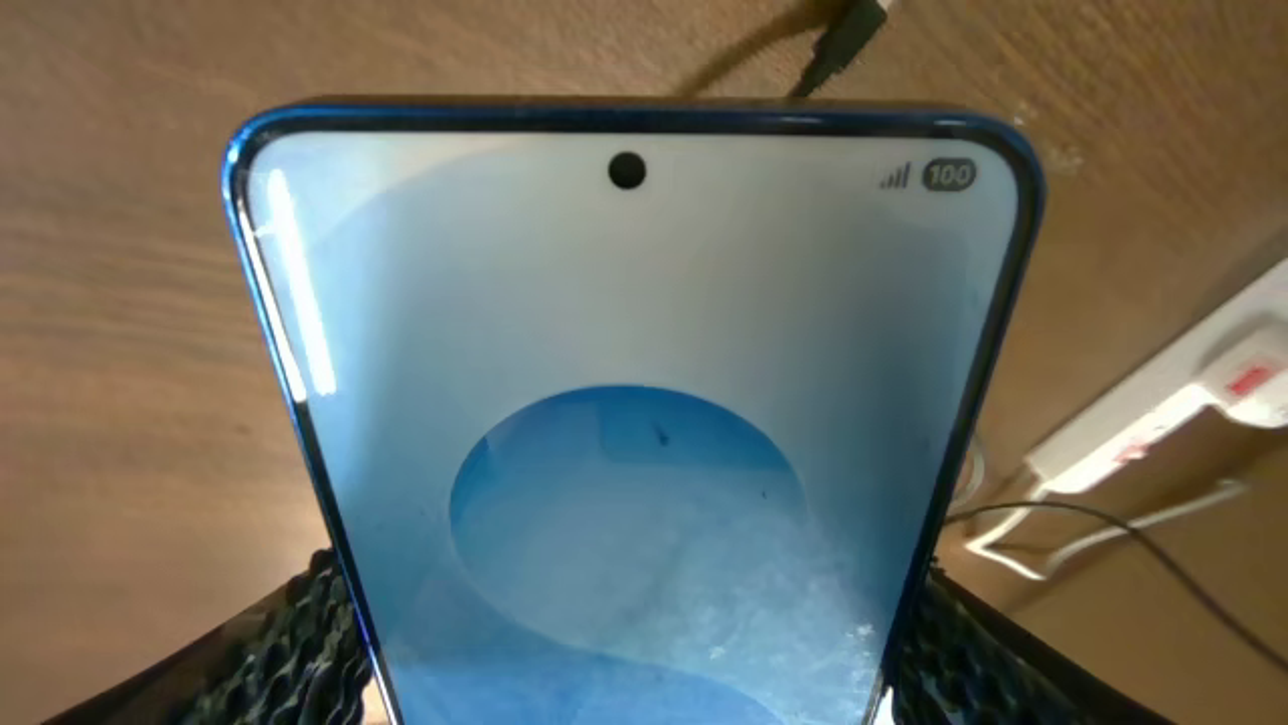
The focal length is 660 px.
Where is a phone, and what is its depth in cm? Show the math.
Location: (632, 315)
Edges: (292, 412), (977, 412)
Size in the image = 977 - 292 = 685 px
Real size ≈ 7.8 cm
Depth = focal length × real size / size in the image = 660 × 7.8 / 685 = 7.5 cm
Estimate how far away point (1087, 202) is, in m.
0.265
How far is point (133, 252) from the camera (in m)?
0.157
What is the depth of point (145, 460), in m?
0.202
